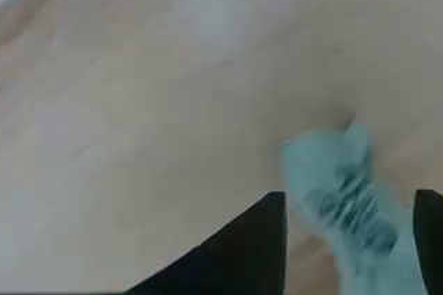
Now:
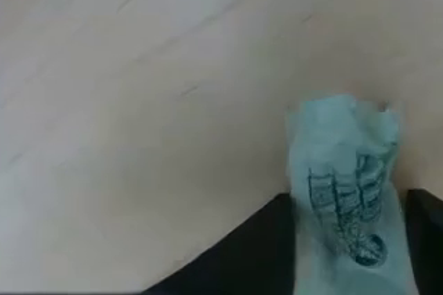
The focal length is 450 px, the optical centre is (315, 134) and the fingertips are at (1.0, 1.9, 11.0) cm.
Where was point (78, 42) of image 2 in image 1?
[137, 62]
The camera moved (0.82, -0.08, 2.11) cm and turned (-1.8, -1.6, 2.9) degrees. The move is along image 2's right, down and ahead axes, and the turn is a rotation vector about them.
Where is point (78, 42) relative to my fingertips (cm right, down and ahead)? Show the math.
In image 1: (137, 62)
Lens distortion: small
Corrected for the turn = (137, 62) rotated by (1.8, 1.6, -2.9) degrees = (147, 57)
Parallax in x = 147 − 78 = 69 px
Pixels from centre = 147 − 315 = -168 px
Depth = (focal length × move right − pixels from centre × move ahead) / parallax = (450 × 0.82 − (-168) × 2.11) / 69 = (369 − (-354.48)) / 69 = 723.48 / 69 = 10.5 cm
Right of the camera = (x − centre x) × depth / focal length = (78 − 315) × 10.5 / 450 = -5.5 cm
Down from the camera = (y − centre y) × depth / focal length = (42 − 134) × 10.5 / 450 = -2.1 cm
Offset = (right, down, depth) − fingertips = (-5.5, -2.1, 10.5) − (1.0, 1.9, 11.0) = (-6.5, -4.0, -0.5) cm
Between the fingers? no
